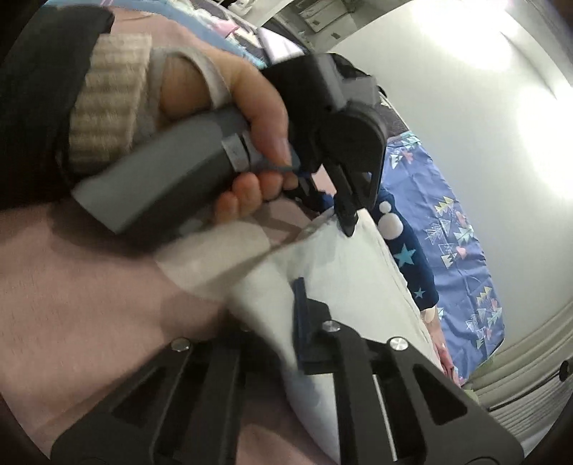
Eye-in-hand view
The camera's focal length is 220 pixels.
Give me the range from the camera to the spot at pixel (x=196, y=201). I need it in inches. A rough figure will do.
3 in.
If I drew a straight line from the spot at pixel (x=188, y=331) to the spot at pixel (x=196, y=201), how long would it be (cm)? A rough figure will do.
5 cm.
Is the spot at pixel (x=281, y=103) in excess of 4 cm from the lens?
Yep.
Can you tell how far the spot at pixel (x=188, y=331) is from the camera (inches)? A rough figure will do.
3 in.
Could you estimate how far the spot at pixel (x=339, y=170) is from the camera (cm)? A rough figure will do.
15 cm.
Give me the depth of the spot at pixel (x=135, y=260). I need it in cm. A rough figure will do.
7 cm.
